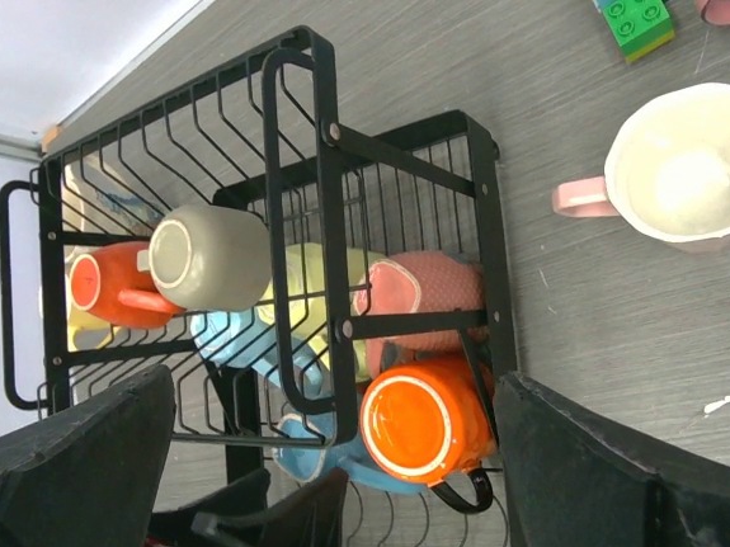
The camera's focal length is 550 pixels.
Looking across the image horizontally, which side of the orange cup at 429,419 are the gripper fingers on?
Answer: left
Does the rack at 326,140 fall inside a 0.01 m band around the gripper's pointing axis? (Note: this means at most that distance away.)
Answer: Nope.
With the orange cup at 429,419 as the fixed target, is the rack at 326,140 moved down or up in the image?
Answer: down
